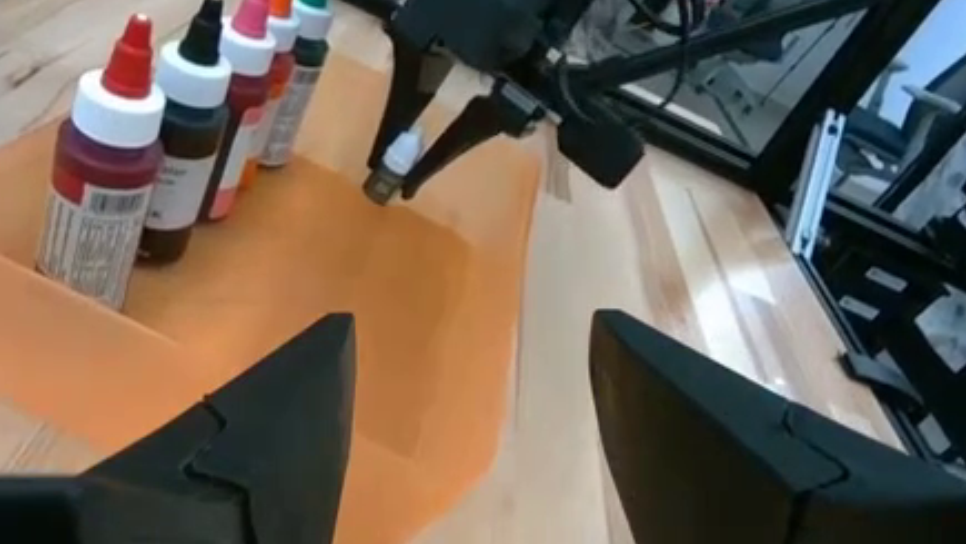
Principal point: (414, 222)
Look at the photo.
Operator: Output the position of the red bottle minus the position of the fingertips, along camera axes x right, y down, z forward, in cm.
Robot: -11.3, -3.4, 12.8
